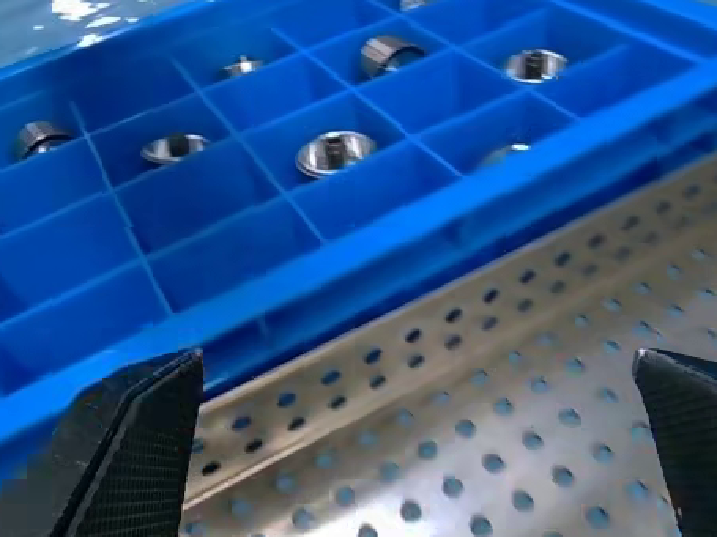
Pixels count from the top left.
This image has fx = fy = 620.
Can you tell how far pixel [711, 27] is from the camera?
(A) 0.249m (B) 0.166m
(A)
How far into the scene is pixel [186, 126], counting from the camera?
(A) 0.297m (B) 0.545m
(A)
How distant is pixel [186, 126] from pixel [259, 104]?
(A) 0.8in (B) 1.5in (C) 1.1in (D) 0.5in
(B)
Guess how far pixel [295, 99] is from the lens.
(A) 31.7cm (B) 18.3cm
(A)
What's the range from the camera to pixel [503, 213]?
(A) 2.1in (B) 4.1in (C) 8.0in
(C)
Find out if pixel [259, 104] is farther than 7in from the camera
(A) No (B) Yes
(B)
